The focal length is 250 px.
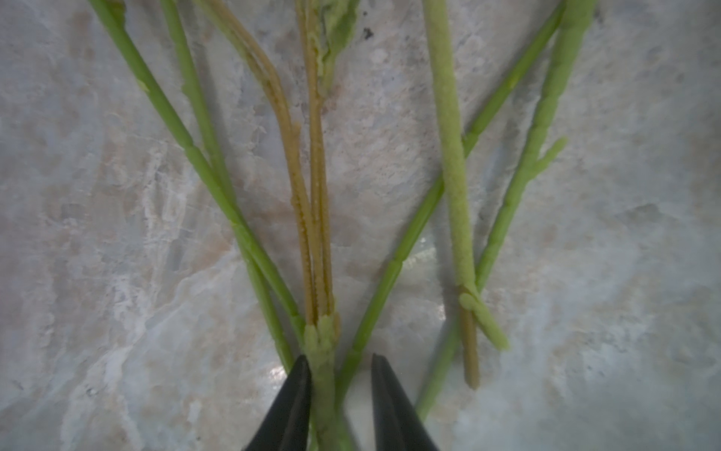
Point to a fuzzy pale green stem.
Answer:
[323,352]

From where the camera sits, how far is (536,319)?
98 millimetres

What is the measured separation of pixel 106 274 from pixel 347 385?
0.360ft

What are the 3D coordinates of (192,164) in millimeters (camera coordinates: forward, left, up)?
(97, 57, 22)

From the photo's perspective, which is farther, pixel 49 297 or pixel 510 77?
pixel 49 297

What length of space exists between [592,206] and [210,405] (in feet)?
0.557

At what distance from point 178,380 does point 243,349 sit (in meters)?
0.033

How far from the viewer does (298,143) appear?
0.313 feet

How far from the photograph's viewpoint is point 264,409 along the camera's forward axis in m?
0.108

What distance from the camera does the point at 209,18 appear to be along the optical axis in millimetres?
93

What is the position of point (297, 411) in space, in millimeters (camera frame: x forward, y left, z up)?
(77, 13, -53)

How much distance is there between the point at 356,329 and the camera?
102 millimetres

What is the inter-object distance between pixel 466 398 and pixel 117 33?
0.189 meters

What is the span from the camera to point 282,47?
0.304 ft

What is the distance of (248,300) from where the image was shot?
0.341ft

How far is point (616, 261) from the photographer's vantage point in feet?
0.308

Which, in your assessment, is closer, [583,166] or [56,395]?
[583,166]
